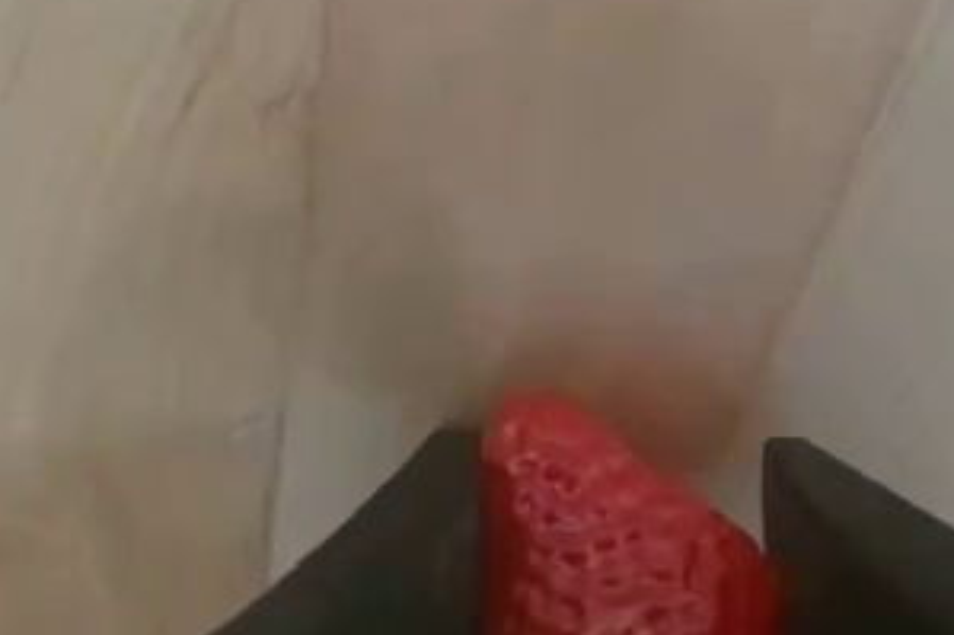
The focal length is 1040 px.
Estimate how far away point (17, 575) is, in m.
0.119
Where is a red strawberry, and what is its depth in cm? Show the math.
Location: (636, 588)
Opposite edges: (489, 582), (776, 589)
Size in pixels = sqrt((776 - 489)^2 + (589 - 582)^2) = 287 px
True size ≈ 2.5 cm
Distance = focal length * true size / size in pixels = 1040 * 2.5 / 287 = 9.1 cm
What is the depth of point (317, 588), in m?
0.069
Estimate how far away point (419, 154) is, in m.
0.093
